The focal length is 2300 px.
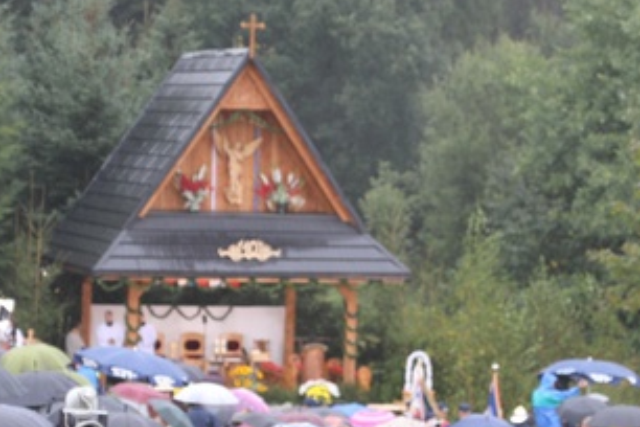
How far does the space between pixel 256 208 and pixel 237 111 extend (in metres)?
1.69

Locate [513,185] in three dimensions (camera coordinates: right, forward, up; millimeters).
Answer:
(4443, 52696, 649)

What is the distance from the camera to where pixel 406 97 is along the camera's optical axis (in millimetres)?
66045

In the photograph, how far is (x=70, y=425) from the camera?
16.6m

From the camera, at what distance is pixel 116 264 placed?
3748 centimetres

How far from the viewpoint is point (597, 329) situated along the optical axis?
4210cm

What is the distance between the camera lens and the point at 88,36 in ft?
148

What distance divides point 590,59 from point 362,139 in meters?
18.2

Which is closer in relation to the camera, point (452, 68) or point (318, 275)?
point (318, 275)

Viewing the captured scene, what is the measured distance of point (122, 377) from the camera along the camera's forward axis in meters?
26.6

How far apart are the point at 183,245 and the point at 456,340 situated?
4.89 m

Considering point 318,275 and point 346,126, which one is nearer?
point 318,275

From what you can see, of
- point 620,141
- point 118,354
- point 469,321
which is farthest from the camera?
point 620,141

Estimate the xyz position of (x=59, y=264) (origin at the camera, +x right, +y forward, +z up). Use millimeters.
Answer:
(-4571, 40458, -903)

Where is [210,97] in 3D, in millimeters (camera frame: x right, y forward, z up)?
(-1853, 38975, 1957)

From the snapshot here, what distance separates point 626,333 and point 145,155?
918cm

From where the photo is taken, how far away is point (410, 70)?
65450mm

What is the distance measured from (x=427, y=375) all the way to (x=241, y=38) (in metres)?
30.6

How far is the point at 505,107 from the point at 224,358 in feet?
62.9

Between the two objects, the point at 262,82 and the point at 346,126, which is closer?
the point at 262,82

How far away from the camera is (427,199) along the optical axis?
59051mm

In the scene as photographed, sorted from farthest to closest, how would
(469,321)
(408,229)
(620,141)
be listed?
1. (408,229)
2. (620,141)
3. (469,321)

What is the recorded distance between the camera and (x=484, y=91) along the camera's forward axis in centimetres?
5898
